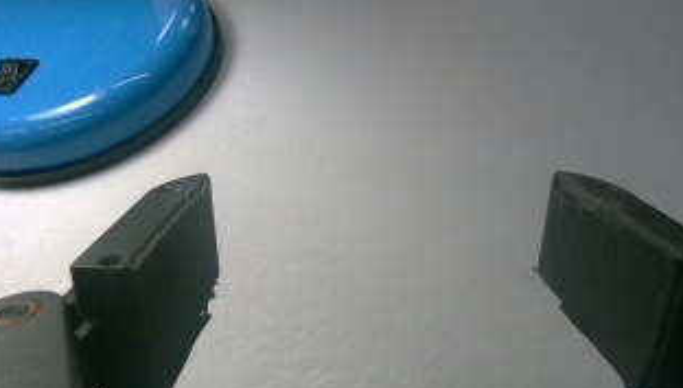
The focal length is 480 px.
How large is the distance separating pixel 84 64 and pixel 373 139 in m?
0.13

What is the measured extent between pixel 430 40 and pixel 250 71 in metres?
0.09

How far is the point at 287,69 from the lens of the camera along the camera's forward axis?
22.6cm

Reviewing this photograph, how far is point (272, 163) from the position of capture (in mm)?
191

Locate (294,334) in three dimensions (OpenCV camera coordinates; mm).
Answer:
(-15, 44, 147)

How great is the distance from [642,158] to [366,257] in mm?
110

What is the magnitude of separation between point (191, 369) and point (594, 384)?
4.60 inches

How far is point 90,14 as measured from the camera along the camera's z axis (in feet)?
0.73

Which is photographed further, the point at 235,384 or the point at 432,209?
the point at 432,209

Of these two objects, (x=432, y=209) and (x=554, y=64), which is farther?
(x=554, y=64)

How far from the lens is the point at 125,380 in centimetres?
6.9

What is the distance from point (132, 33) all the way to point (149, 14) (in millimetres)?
15

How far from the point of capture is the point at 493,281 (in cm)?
15.2

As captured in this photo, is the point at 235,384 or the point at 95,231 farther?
the point at 95,231

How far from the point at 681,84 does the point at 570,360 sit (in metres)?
0.14

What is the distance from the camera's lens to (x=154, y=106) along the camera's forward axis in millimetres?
199

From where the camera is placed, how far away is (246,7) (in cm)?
26.1

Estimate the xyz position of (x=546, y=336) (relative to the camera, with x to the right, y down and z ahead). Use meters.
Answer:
(0.061, 0.042, 0.139)

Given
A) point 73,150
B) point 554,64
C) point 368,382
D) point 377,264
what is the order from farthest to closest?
point 554,64, point 73,150, point 377,264, point 368,382

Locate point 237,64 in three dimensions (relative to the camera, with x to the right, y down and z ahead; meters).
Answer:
(-0.050, -0.062, 0.231)

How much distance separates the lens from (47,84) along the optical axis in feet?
0.64

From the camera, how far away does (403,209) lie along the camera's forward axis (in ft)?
0.56

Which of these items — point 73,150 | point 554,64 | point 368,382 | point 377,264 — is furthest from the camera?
point 554,64
